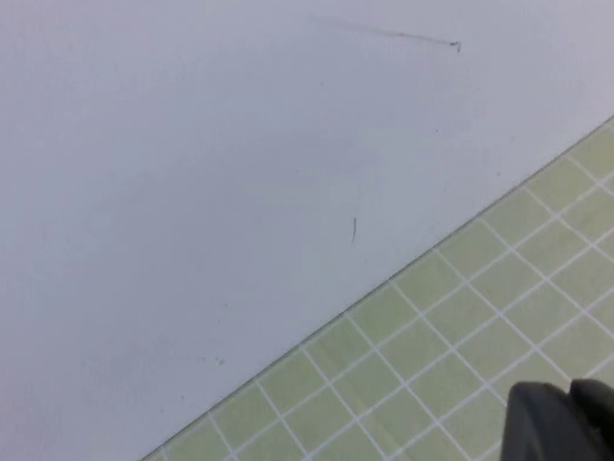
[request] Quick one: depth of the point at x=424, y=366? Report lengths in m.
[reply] about 0.614 meters
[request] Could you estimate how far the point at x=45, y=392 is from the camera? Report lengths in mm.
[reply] about 495 millimeters
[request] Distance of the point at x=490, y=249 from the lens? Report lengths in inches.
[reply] about 26.5 inches
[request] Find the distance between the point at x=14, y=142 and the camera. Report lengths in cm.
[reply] about 35.4 centimeters
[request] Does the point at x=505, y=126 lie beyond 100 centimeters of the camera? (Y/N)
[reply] N
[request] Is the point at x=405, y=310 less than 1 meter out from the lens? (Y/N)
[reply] Y
